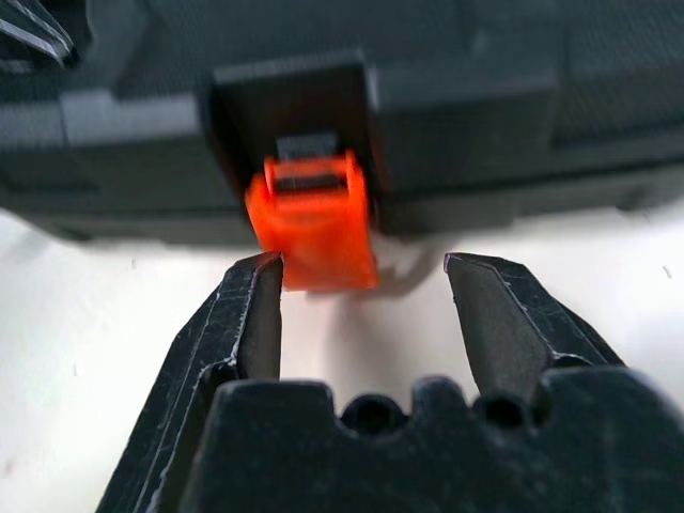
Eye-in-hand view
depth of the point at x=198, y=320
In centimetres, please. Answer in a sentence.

It's 7.1 cm away.

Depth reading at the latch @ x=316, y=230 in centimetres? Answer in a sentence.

I'd say 10.6 cm.

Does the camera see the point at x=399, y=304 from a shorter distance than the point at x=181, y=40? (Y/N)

N

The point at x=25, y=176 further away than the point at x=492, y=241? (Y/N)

N

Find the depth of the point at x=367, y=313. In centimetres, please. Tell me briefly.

Close to 13.2 cm.

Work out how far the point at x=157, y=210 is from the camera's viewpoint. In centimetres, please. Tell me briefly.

Depth: 11.9 cm.

